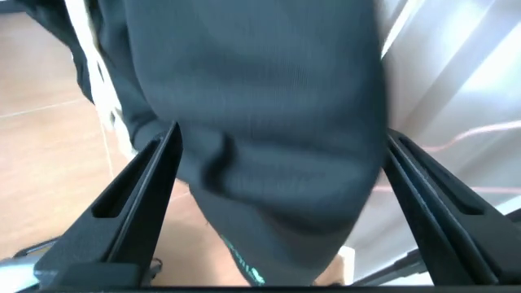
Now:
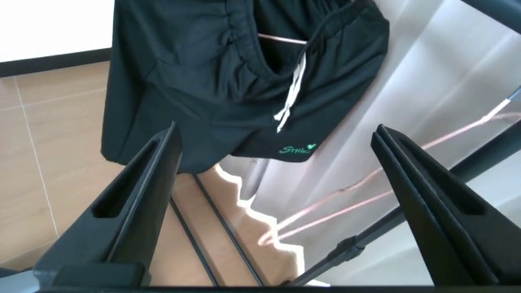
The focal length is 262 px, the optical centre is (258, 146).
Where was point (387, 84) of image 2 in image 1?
[473, 72]
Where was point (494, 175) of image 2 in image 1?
out of view
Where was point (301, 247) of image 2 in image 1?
[353, 251]
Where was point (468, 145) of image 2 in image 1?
out of view
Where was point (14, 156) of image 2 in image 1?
[88, 141]
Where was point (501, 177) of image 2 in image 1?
out of view
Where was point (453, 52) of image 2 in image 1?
out of view
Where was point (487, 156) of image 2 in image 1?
out of view
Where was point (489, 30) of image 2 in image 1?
out of view
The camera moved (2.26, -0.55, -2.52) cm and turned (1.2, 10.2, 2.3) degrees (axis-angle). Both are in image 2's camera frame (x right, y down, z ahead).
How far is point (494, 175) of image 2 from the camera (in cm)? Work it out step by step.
In image 1: out of view, so can't triangulate
Estimated depth ≈ 47.4 cm
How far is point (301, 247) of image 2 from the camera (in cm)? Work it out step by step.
In image 1: (353, 251)
Lens distortion: small
With the camera's turn undone = (353, 251) rotated by (-1.2, -10.2, -2.3) degrees = (307, 249)
Shift in x = 307 - 301 = 6 px, too small to triangulate
Estimated depth ≈ 126.7 cm
